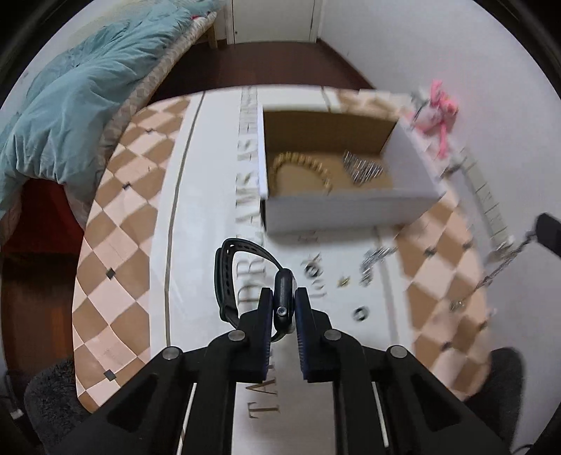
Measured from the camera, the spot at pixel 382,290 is 20.2 centimeters away.
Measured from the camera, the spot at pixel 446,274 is 21.0 centimeters away.
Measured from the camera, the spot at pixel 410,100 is 73.0 centimeters away.
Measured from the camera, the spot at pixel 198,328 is 17.8 centimeters away.
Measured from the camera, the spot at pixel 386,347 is 17.9 centimeters away.
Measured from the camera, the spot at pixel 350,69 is 122.9 centimeters away.
